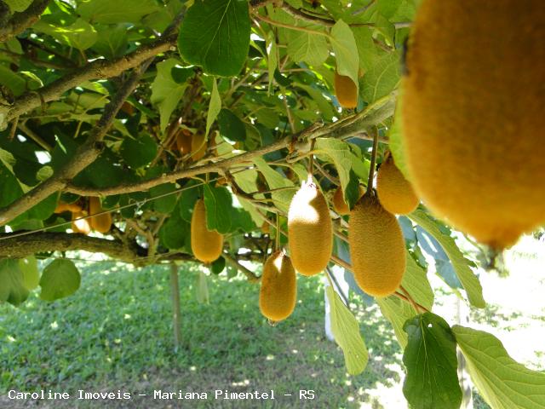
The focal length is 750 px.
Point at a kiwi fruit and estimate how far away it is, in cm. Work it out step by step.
Position in the image: (375, 247)
Endpoints: (367, 194), (384, 296)
Size in the image = sqrt((384 - 367)^2 + (296 - 194)^2) = 103 px
Physical size: about 6.9 cm
Distance from the camera = focal length * physical size / size in the image = 750 * 6.9 / 103 = 50.2 cm
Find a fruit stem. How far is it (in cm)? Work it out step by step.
Position in the image: (372, 163)
Endpoints: (370, 194), (376, 129)
Size in the image = sqrt((376 - 370)^2 + (194 - 129)^2) = 65 px
Physical size: about 4.7 cm
Distance from the camera = focal length * physical size / size in the image = 750 * 4.7 / 65 = 54.2 cm
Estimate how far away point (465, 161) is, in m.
0.29
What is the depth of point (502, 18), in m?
0.29
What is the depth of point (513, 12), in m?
0.29
